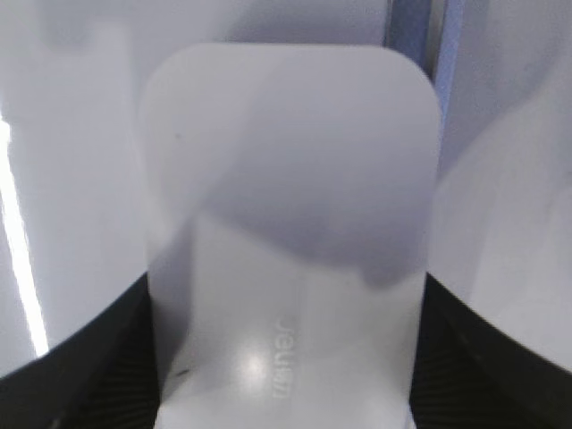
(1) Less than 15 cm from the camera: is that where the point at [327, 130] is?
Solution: yes
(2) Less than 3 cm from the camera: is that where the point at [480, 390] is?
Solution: no
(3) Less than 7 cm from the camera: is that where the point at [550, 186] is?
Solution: no
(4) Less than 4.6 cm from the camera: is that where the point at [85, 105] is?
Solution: no
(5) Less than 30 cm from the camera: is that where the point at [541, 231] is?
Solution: yes
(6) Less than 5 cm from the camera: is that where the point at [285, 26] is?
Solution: no
